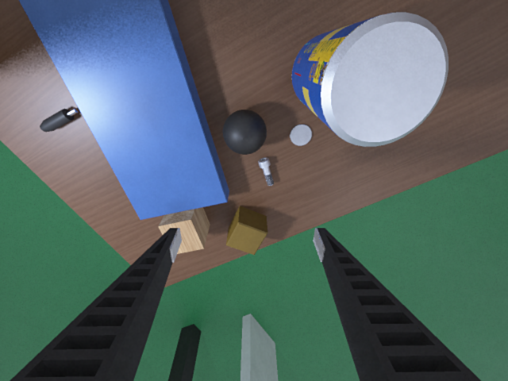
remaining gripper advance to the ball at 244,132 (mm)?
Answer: 88 mm
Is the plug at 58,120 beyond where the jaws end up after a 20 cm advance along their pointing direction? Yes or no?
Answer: no
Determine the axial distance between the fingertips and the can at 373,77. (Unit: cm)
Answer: 0.7 cm
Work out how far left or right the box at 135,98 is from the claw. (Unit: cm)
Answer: 10.0 cm left
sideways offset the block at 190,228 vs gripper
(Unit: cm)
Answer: 6.3 cm left
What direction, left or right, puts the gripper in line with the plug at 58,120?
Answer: left
